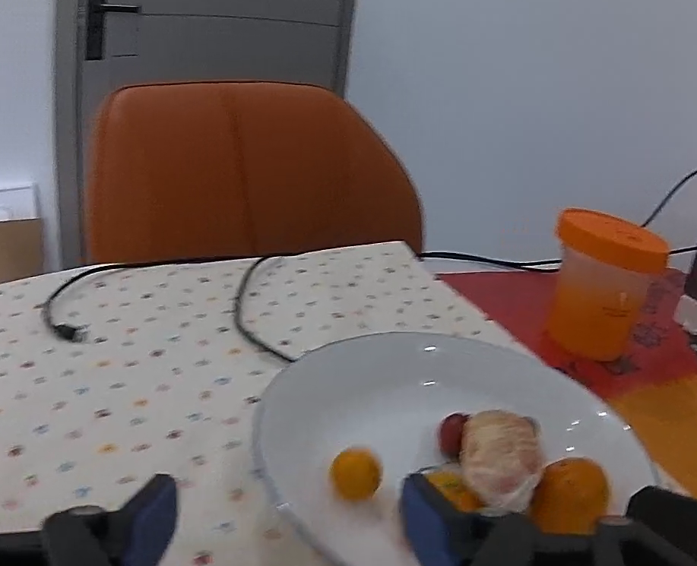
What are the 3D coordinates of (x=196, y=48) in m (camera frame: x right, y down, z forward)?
(-0.430, -0.706, 1.535)

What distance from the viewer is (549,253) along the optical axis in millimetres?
1105

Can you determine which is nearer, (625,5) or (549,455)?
(549,455)

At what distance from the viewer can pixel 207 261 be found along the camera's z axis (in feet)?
1.729

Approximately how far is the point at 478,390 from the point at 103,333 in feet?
0.863

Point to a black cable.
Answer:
(239,308)

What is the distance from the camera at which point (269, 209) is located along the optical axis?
72.5 cm

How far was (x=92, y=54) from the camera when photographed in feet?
4.594

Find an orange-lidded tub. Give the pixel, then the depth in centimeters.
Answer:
[603,284], 43.2 centimeters

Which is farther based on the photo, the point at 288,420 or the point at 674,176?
the point at 674,176

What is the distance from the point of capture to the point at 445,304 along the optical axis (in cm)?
50.5

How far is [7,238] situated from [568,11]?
1522 millimetres

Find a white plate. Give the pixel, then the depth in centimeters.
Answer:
[375,375], 33.4 centimeters

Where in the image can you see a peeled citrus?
(502, 456)

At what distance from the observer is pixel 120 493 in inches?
9.68

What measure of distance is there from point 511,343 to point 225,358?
22.7cm

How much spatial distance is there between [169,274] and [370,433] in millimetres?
257

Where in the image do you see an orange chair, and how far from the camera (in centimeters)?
(245, 170), 70.5 centimeters

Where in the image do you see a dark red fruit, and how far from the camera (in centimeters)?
[451,430], 30.3 centimeters

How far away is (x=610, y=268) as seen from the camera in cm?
42.3

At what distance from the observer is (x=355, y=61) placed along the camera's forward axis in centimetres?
172.2

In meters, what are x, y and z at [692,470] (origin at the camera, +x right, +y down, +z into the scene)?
(0.246, 0.122, 0.328)

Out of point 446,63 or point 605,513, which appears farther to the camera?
point 446,63
